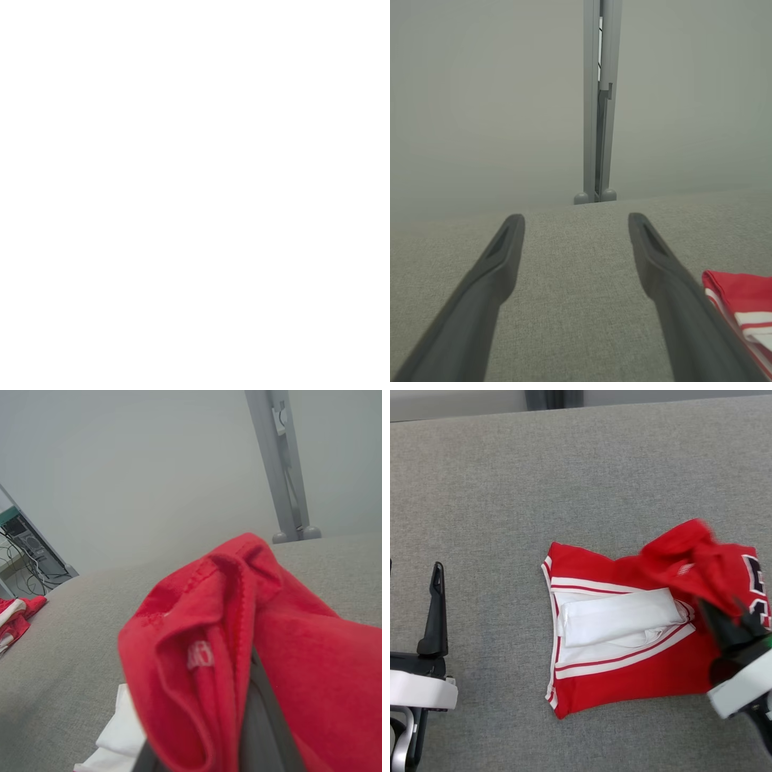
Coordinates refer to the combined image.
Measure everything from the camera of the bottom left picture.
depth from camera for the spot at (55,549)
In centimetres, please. Around 116.7 cm.
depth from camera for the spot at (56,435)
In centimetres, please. Its depth is about 77.9 cm.
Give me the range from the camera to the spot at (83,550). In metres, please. Its depth is about 1.091 m.
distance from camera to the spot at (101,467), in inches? Approximately 31.0 in.
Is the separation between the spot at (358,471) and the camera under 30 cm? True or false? false
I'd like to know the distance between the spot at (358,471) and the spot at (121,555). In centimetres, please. They're about 78.6 cm apart.
